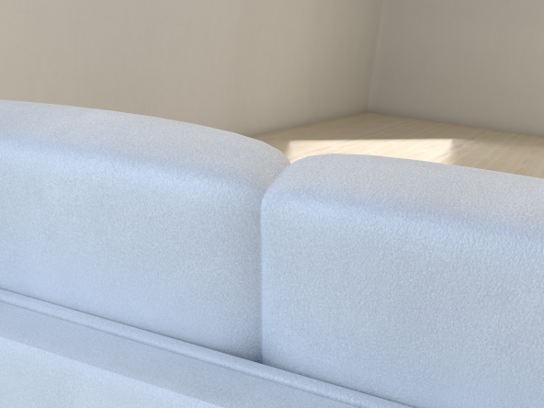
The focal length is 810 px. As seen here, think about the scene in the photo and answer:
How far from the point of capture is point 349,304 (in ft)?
3.15

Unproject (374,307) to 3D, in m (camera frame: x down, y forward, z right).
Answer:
(0.12, 0.95, 0.12)

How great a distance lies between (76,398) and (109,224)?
224 mm

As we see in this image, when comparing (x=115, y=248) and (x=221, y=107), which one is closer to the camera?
(x=115, y=248)

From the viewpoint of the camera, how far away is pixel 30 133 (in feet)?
3.56

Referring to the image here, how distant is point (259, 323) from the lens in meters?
1.06

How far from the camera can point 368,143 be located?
7.97 m

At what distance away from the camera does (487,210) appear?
2.92ft

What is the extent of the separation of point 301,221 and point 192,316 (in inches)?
9.0

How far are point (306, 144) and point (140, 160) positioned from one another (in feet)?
21.1

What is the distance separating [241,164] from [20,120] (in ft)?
1.13

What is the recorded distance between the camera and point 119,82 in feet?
17.2

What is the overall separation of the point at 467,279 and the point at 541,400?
16 cm

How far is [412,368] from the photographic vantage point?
0.96 m

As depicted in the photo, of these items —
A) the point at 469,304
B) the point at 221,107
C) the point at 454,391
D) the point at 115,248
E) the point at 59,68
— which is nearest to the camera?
the point at 469,304

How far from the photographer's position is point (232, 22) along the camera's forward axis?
674cm

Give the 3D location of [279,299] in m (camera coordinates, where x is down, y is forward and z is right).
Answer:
(0.12, 1.01, 0.01)

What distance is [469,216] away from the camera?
2.90 ft

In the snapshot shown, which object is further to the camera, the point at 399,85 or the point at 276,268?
the point at 399,85

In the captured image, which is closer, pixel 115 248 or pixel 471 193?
pixel 471 193

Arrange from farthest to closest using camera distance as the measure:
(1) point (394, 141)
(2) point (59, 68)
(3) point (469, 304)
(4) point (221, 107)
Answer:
(1) point (394, 141), (4) point (221, 107), (2) point (59, 68), (3) point (469, 304)

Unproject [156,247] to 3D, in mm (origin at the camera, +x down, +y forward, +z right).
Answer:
(56, 1037, -148)

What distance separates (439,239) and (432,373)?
0.57 feet
